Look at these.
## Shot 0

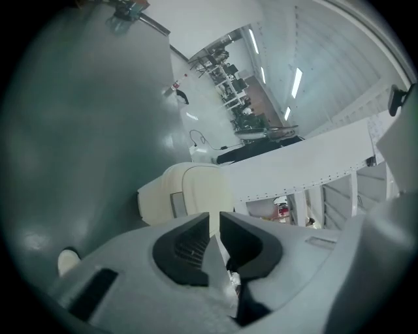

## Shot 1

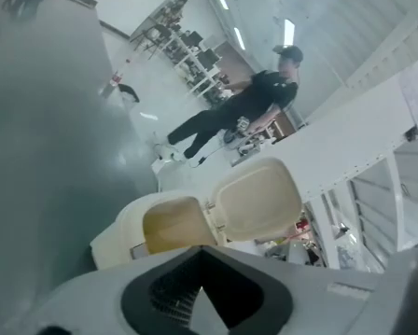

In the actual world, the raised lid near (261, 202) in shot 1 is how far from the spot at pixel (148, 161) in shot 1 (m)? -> 0.716
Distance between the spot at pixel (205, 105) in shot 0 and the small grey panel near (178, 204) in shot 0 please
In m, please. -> 3.087
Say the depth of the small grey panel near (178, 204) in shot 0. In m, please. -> 0.193
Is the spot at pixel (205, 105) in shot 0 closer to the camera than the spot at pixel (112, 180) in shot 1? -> no
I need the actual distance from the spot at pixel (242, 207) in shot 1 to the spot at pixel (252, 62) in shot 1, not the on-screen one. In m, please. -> 6.577
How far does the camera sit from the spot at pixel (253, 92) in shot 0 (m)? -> 4.721
